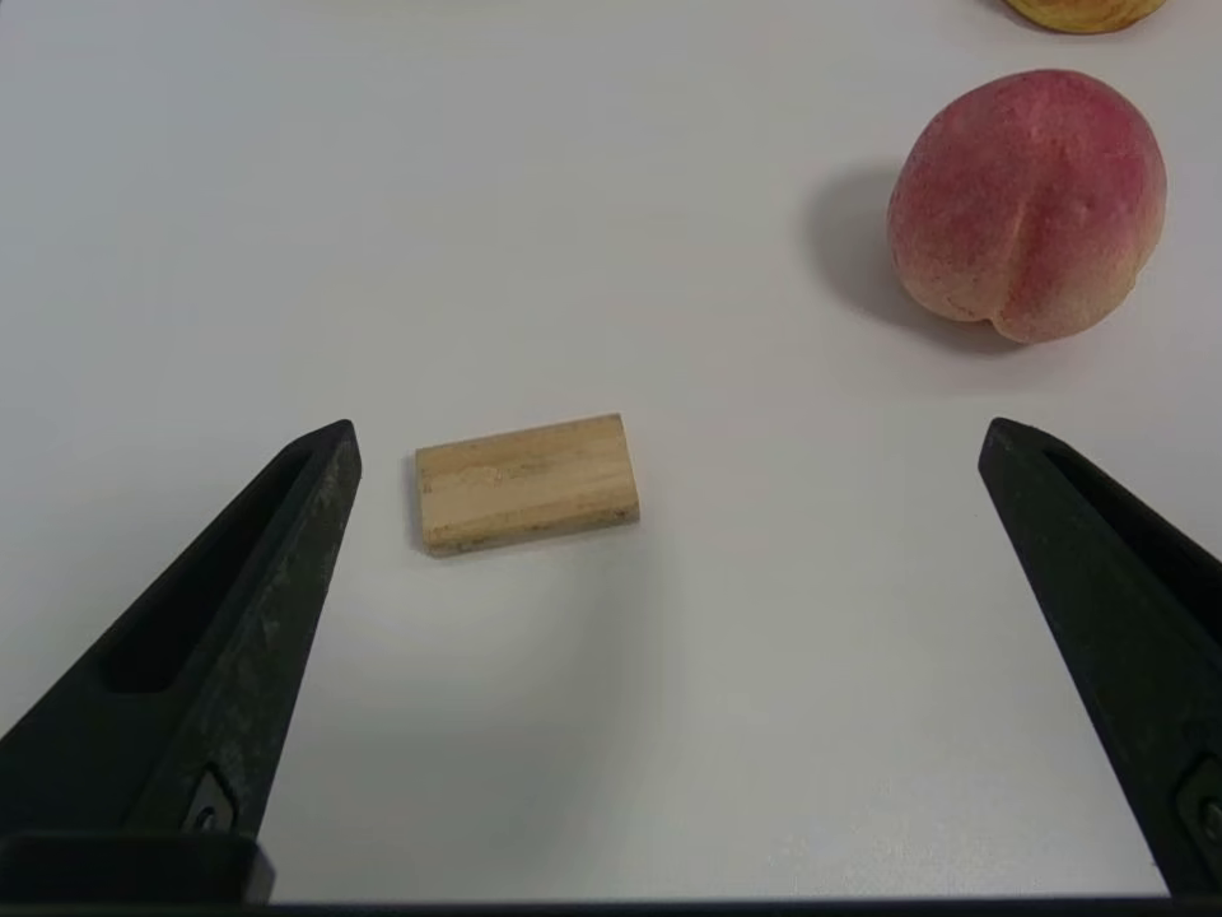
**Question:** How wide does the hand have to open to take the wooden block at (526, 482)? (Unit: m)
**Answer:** 0.031m

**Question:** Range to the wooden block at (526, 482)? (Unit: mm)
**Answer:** 233mm

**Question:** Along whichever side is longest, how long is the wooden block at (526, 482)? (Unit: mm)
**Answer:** 63mm

